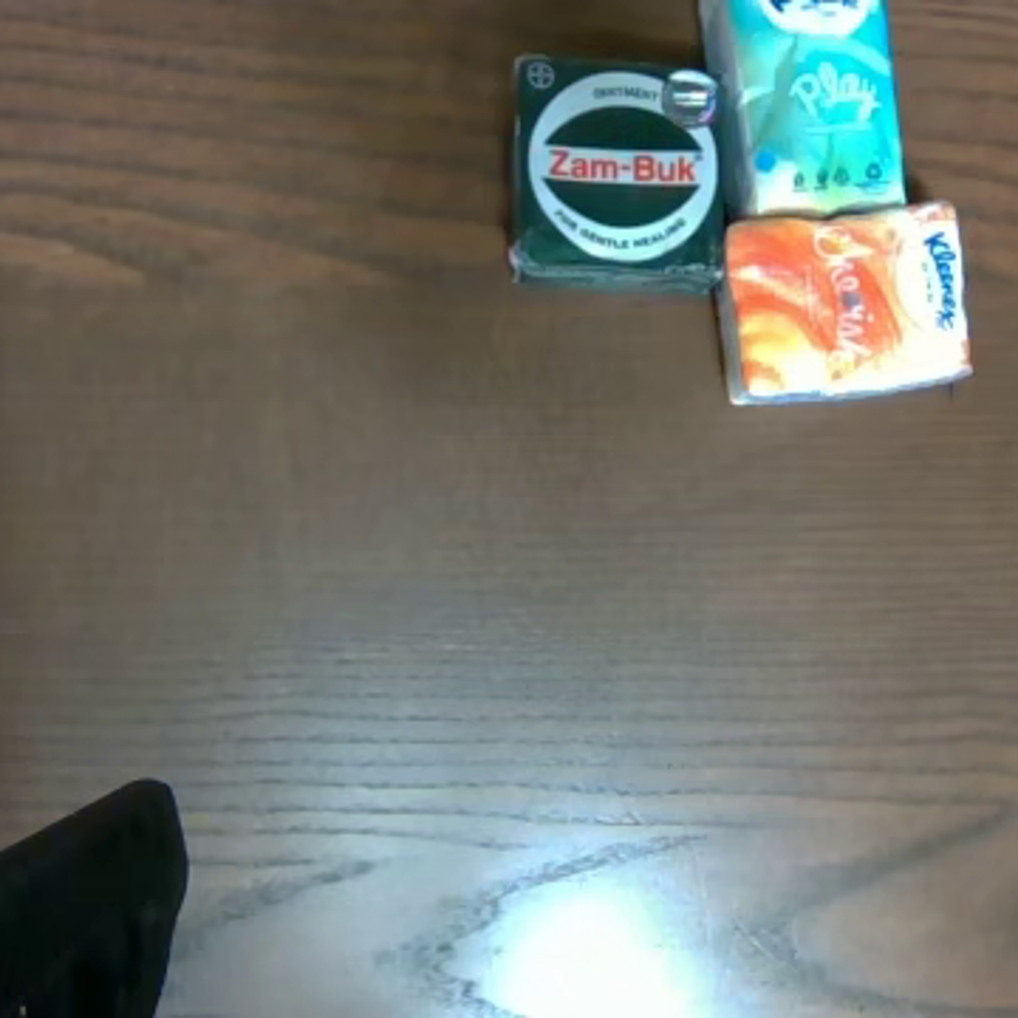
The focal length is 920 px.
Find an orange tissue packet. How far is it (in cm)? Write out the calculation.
Pixel: (838, 301)
Opposite edges: (723, 316), (962, 293)
Apparent size = √((962 − 723)² + (316 − 293)²) = 240 px
Actual size ≈ 7.3 cm
Depth = focal length × actual size ÷ apparent size = 920 × 7.3 ÷ 240 = 28.0 cm
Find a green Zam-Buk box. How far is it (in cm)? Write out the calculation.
Pixel: (620, 207)
Opposite edges: (617, 63), (617, 287)
Apparent size = 287 − 63 = 224 px
Actual size ≈ 6.5 cm
Depth = focal length × actual size ÷ apparent size = 920 × 6.5 ÷ 224 = 26.7 cm
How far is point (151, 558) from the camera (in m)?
0.28
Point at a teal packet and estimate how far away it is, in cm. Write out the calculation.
Pixel: (796, 52)
Opposite edges: (726, 112), (894, 93)
Apparent size = √((894 − 726)² + (112 − 93)²) = 169 px
Actual size ≈ 5.0 cm
Depth = focal length × actual size ÷ apparent size = 920 × 5.0 ÷ 169 = 27.2 cm
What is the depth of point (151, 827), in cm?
9.0
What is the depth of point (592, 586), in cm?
29.7
